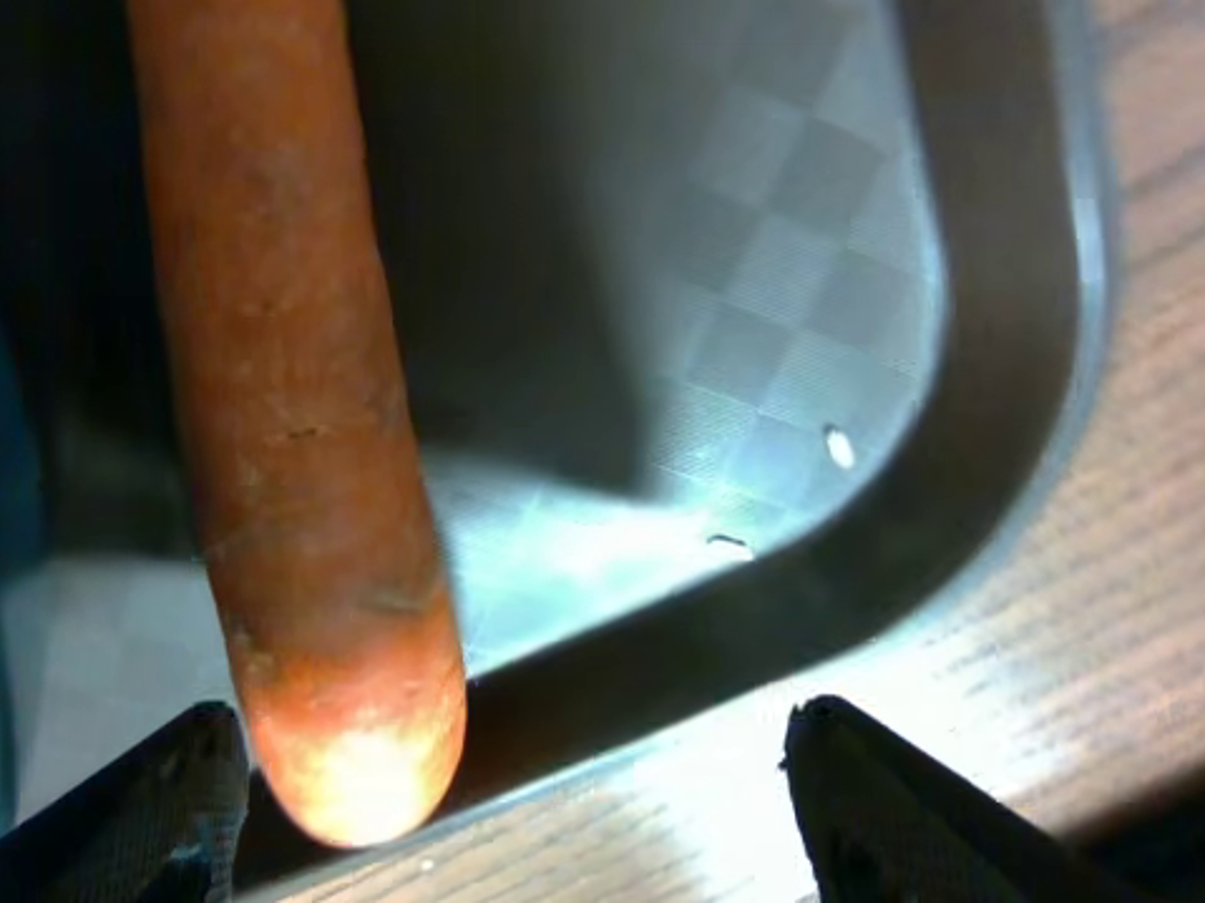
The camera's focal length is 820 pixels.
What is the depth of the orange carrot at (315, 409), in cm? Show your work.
Actual span ≈ 2.4 cm
Edges: (183, 434), (405, 393)
Span in the image = √((405 − 183)² + (434 − 393)²) = 226 px
Depth = focal length × actual span / span in the image = 820 × 2.4 / 226 = 8.7 cm
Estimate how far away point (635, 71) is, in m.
0.098
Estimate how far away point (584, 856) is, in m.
0.152
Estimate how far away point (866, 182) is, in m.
0.107
